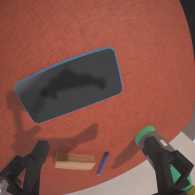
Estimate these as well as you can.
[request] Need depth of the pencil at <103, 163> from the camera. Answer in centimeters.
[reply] 22.8 cm, roughly.
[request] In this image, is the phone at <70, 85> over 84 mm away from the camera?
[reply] Yep.
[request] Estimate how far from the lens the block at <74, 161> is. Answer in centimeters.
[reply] It's 18.2 cm away.
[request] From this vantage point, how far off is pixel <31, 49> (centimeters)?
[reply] Approximately 10.8 cm.
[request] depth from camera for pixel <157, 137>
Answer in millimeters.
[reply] 190 mm.
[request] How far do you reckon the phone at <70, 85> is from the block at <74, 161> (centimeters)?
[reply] It's about 14.9 cm.
